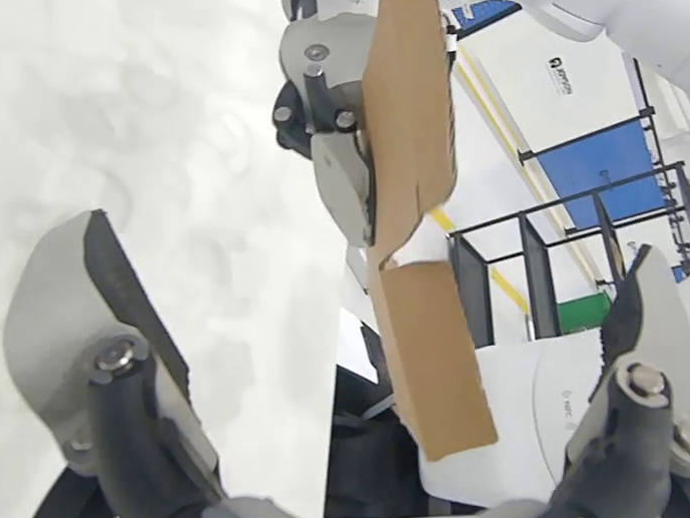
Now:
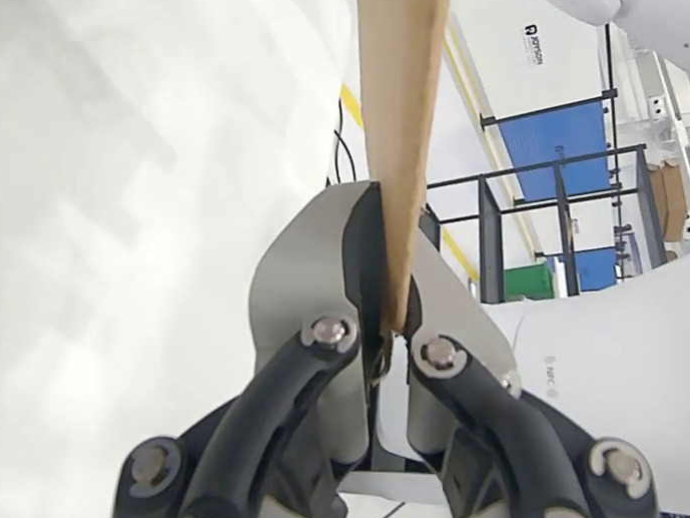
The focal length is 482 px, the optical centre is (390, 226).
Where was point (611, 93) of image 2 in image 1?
[648, 111]
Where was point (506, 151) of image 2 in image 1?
[549, 183]
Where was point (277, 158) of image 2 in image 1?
[296, 233]
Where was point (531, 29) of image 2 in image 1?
[555, 62]
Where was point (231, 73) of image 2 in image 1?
[249, 169]
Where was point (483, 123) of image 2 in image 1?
[521, 158]
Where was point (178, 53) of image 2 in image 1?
[202, 163]
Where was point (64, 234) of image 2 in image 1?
hidden
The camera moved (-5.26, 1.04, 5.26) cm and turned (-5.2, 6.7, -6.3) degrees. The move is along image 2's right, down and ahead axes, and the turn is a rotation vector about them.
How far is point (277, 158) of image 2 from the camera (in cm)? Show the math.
Match in image 1: (296, 233)
Lens distortion: small
With the camera's turn undone = (296, 233) rotated by (5.2, -6.7, 6.3) degrees = (238, 175)
Disparity in x = 238 - 277 = -39 px
Pixels from centre = 238 - 390 = -152 px
Depth = (focal length * move right - pixels from centre * move ahead) / disparity = (482 * (-5.26) - (-152) * 5.26) / (-39) = (-2535.32 - (-799.52)) / (-39) = -1735.8 / (-39) = 44.5 cm
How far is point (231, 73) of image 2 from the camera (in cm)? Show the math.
Match in image 1: (249, 169)
Lens distortion: small
With the camera's turn undone = (249, 169) rotated by (5.2, -6.7, 6.3) degrees = (193, 101)
Disparity in x = 193 - 231 = -38 px
Pixels from centre = 193 - 390 = -197 px
Depth = (focal length * move right - pixels from centre * move ahead) / disparity = (482 * (-5.26) - (-197) * 5.26) / (-38) = (-2535.32 - (-1036.22)) / (-38) = -1499.1 / (-38) = 39.4 cm
